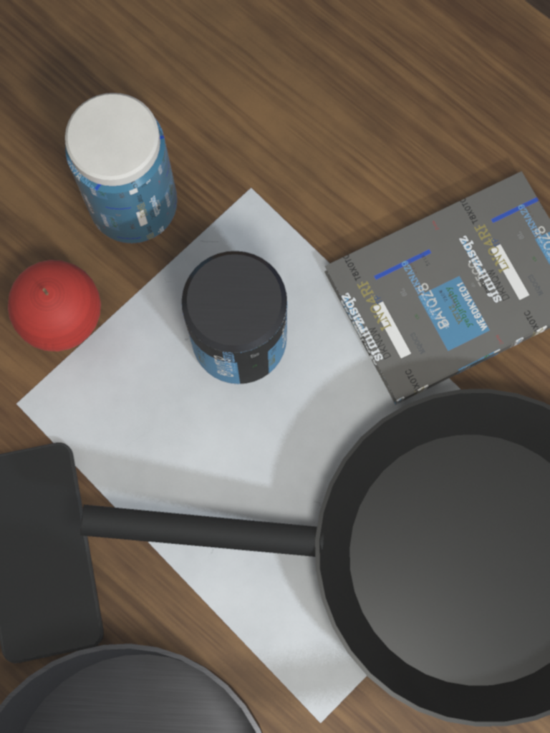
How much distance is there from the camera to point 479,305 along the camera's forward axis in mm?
973

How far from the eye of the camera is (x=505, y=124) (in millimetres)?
1023

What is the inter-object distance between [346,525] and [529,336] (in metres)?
0.205

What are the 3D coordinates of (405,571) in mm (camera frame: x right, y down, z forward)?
(97, 153, 937)

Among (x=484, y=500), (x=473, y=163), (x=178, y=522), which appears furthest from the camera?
(x=473, y=163)

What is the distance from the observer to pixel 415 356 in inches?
37.94

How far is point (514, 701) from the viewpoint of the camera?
893 millimetres

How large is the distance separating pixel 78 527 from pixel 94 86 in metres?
0.362

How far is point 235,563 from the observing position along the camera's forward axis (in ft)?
3.093

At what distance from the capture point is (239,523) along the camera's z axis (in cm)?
89.7

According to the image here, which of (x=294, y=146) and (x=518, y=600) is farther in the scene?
(x=294, y=146)

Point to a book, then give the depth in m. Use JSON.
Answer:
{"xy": [450, 287], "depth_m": 0.976}

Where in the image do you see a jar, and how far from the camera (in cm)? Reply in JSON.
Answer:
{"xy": [122, 167], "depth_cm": 87.2}

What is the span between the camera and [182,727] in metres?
0.912

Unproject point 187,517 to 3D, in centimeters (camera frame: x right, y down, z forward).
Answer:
(-6.2, 10.7, 89.3)

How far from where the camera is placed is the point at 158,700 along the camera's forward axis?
0.917 metres

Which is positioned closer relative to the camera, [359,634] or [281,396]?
[359,634]

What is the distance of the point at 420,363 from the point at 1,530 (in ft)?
1.114

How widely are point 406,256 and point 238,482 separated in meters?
0.219
